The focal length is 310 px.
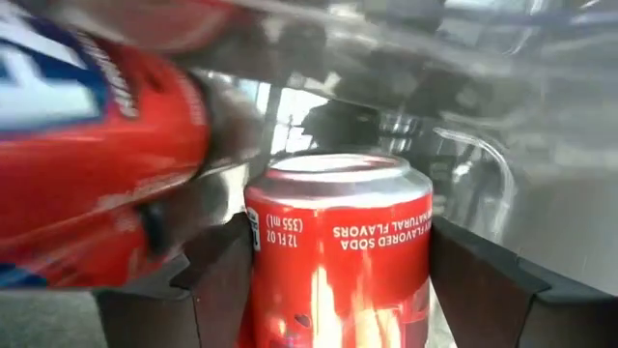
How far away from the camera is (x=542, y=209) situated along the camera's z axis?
0.145 m

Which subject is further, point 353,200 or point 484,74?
point 484,74

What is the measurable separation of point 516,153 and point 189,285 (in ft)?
0.472

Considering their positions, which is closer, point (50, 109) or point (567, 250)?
point (50, 109)

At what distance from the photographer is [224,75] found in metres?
0.140

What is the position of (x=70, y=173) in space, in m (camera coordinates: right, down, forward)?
(-0.061, -0.001, 0.078)

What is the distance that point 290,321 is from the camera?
3.18 inches

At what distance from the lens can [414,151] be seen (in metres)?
0.142

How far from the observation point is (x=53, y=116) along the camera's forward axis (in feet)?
0.241

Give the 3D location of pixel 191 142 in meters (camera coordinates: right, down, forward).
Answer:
(-0.046, -0.013, 0.119)

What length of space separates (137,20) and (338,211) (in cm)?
13.1

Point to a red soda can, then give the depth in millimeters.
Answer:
(337, 241), 76 millimeters

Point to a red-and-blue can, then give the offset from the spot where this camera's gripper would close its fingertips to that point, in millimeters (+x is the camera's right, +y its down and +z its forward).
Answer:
[87,145], offset (-69, -27, -29)

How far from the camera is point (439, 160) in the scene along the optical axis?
14.2cm

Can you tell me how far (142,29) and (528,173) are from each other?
0.612 feet

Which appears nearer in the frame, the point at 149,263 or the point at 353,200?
the point at 353,200

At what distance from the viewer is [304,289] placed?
7.8 cm

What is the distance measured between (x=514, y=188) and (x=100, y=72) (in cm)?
16.5

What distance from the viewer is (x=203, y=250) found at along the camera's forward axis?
0.247ft
